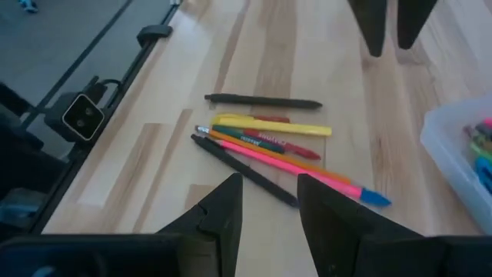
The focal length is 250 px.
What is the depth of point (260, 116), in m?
0.291
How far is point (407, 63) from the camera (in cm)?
31.3
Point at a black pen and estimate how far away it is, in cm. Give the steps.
Pixel: (219, 97)
Edges: (204, 97), (321, 104)
Apparent size = sqrt((321 - 204)^2 + (104 - 97)^2) = 117 px
Actual size: about 14.5 cm
Depth = focal length * actual size / apparent size = 250 * 14.5 / 117 = 31.0 cm
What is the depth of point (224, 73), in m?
0.351
